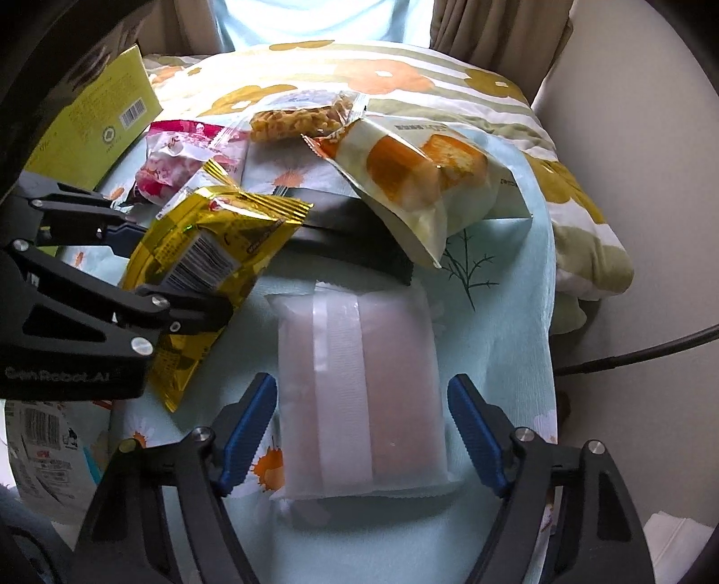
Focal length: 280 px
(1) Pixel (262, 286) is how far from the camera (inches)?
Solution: 5.7in
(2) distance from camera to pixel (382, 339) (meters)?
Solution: 0.103m
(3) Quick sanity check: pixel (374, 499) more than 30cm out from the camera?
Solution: no
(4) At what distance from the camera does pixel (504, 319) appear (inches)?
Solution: 5.3in
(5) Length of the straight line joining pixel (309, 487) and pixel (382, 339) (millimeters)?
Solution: 62mm
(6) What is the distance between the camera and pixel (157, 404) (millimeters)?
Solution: 117mm
